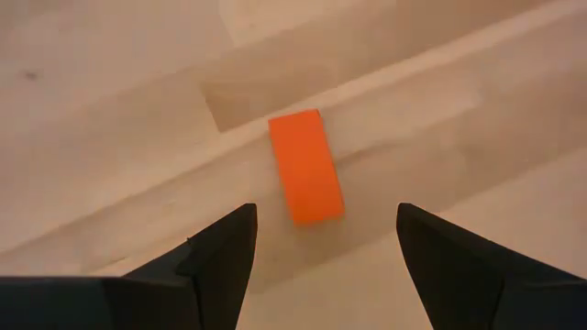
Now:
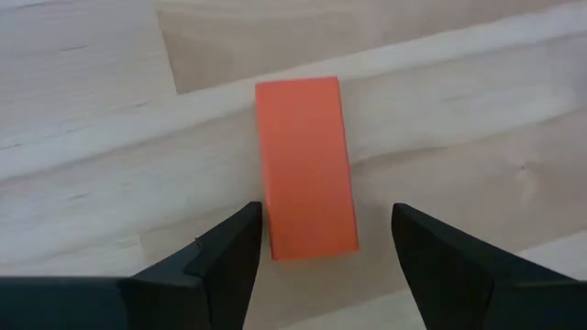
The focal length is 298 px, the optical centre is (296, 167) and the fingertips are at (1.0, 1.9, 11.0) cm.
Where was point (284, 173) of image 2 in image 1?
[293, 173]
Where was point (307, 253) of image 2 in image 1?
[313, 220]
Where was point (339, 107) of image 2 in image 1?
[322, 128]
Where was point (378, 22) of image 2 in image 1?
[340, 67]
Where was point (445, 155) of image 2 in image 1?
[399, 147]
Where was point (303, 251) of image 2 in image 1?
[310, 219]
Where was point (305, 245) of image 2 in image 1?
[311, 215]
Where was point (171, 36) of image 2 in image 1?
[211, 98]
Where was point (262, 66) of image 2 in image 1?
[270, 106]
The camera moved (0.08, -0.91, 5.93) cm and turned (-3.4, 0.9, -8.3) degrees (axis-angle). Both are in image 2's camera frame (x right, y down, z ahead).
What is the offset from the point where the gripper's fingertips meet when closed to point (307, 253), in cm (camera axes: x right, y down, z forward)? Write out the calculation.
In image 1: (313, 220)
Lens distortion: small
Without the rotation = (313, 220) rotated by (3.4, -0.9, 8.3) degrees = (302, 203)
Shift in y = 203 - 253 = -50 px
Pixels from centre = 203 - 167 = 36 px
Depth = (focal length * move down - pixels from centre * move ahead) / shift = (298 * (-0.91) - 36 * 5.93) / (-50) = (-271.18 - 213.48) / (-50) = -484.66 / (-50) = 9.7 cm
Right of the camera = (x - centre x) * depth / focal length = (307 - 296) * 9.7 / 298 = 0.4 cm
Down from the camera = (y - centre y) * depth / focal length = (253 - 167) * 9.7 / 298 = 2.8 cm
Offset = (right, down, depth) - fingertips = (0.4, 2.8, 9.7) - (1.0, 1.9, 11.0) = (-0.6, 0.9, -1.3) cm
Between the fingers? yes
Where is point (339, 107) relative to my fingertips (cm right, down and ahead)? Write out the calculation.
In image 1: (322, 128)
Lens distortion: small
Without the rotation = (322, 128) rotated by (3.4, -0.9, 8.3) degrees = (324, 114)
Shift in x = 324 - 339 = -15 px
Pixels from centre = 324 - 296 = 28 px
Depth = (focal length * move right - pixels from centre * move ahead) / shift = (298 * 0.08 - 28 * 5.93) / (-15) = (23.84 - 166.04) / (-15) = -142.2 / (-15) = 9.5 cm
Right of the camera = (x - centre x) * depth / focal length = (339 - 296) * 9.5 / 298 = 1.4 cm
Down from the camera = (y - centre y) * depth / focal length = (107 - 167) * 9.5 / 298 = -1.9 cm
Offset = (right, down, depth) - fingertips = (1.4, -1.9, 9.5) - (1.0, 1.9, 11.0) = (0.4, -3.8, -1.5) cm
Between the fingers? no
